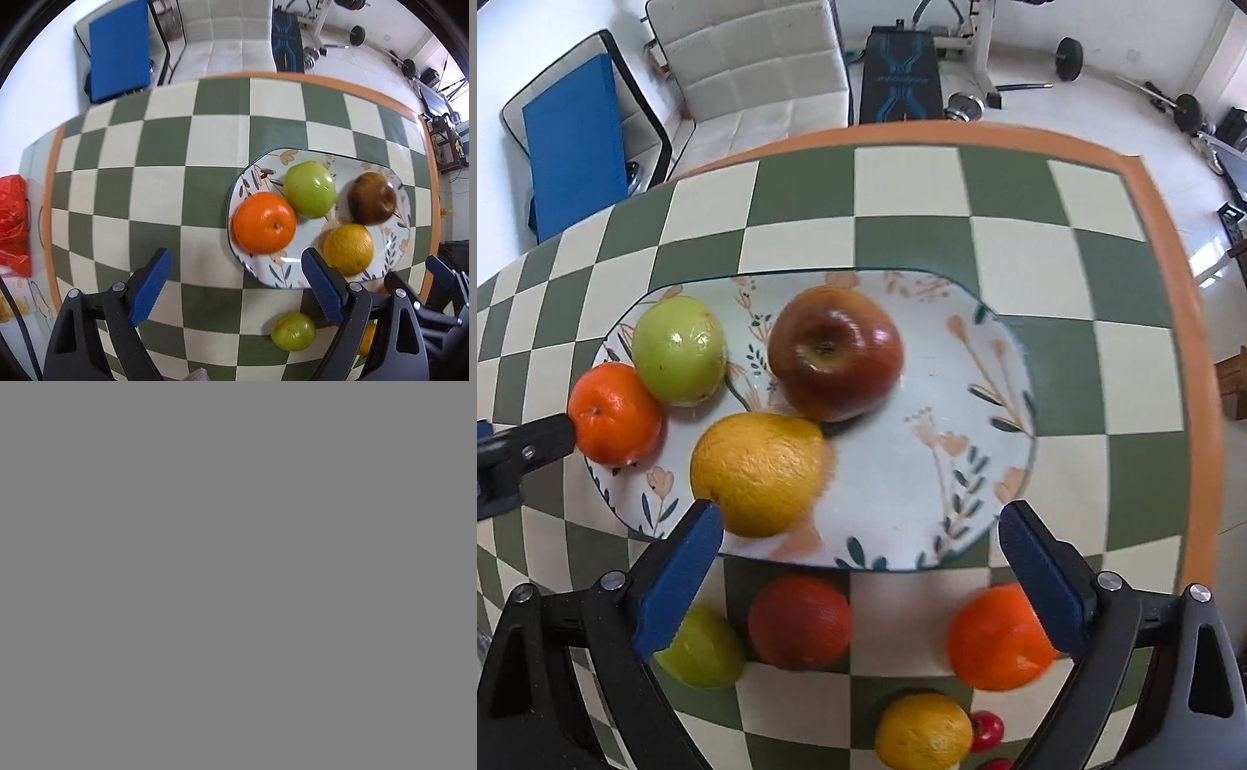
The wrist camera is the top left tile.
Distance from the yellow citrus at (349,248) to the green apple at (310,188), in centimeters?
7.5 cm
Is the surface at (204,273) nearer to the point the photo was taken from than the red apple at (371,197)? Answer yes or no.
no
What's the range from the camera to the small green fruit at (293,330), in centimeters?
15.2 cm
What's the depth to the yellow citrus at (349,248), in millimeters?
149 mm
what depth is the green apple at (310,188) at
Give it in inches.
6.0 in
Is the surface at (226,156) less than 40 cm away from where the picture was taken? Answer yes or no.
yes
